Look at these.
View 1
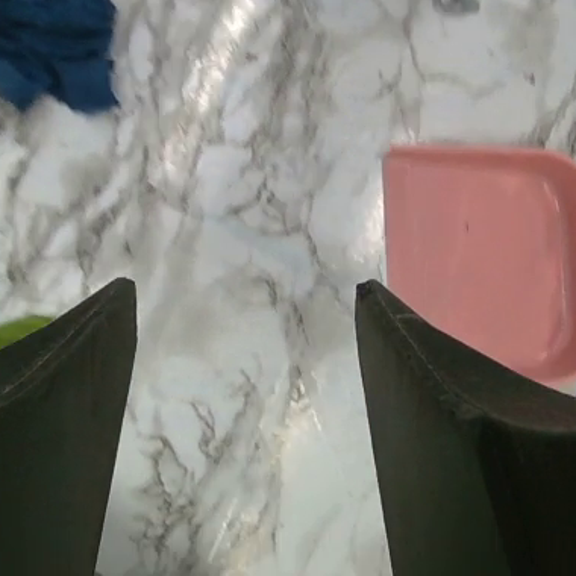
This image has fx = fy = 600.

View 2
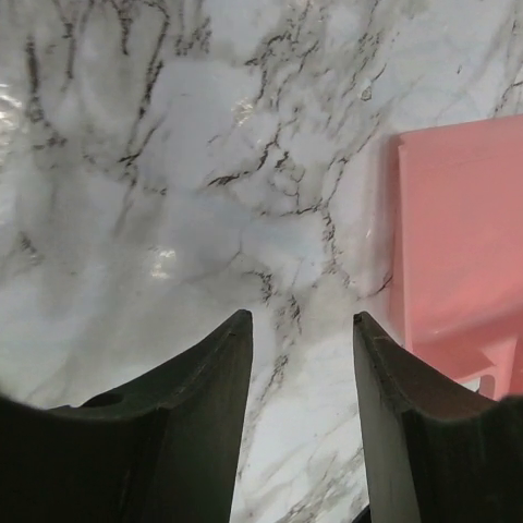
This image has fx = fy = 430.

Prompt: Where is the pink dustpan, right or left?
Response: right

